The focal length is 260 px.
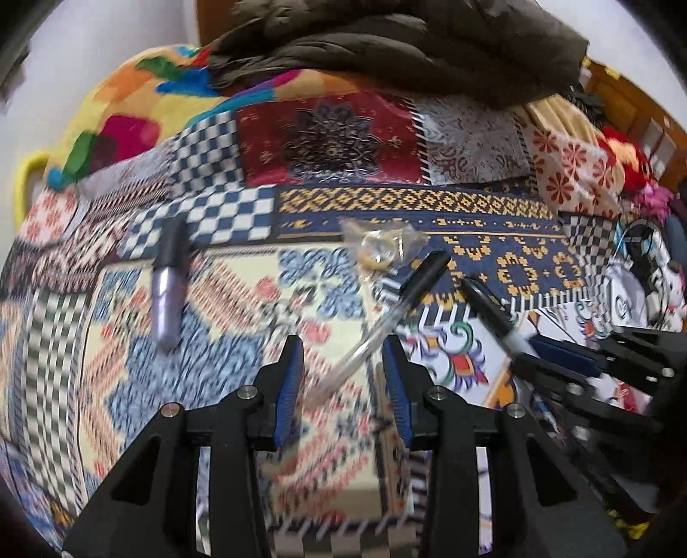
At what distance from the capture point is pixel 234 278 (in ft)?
0.53

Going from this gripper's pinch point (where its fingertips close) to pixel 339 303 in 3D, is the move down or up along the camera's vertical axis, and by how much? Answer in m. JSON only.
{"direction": "up", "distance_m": 0.019}

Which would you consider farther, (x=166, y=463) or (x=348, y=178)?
(x=348, y=178)

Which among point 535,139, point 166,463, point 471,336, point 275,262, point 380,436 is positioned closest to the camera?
point 166,463

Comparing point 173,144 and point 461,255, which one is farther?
point 173,144

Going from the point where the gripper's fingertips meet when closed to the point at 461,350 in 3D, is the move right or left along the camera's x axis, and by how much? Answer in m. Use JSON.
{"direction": "right", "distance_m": 0.070}

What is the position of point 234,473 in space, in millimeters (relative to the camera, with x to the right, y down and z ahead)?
(-26, 47, 46)

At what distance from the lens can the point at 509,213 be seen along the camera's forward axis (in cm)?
20.8

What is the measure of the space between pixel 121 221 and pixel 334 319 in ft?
0.79

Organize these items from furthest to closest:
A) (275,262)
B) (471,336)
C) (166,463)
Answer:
(275,262), (471,336), (166,463)

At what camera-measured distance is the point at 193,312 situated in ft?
0.48

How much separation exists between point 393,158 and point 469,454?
11.37 inches

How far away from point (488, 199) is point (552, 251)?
8.1 cm

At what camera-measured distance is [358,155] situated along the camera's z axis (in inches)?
10.93

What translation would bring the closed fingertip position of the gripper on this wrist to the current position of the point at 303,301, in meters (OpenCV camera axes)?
(-0.023, -0.020, 0.024)

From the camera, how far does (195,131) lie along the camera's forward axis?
0.800ft

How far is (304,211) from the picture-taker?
192mm

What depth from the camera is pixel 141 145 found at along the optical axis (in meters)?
0.28

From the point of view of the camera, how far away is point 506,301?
160 mm

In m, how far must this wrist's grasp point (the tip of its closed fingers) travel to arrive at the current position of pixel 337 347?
0.01

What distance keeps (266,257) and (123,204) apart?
30.7 cm

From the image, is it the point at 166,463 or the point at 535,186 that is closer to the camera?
the point at 166,463

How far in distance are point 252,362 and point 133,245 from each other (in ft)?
0.53

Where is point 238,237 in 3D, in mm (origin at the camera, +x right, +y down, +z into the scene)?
(-75, -28, 177)

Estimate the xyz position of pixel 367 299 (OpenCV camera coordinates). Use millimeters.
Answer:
(14, 13, 157)

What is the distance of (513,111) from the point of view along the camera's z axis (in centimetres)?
25.2

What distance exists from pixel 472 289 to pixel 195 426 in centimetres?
16.4
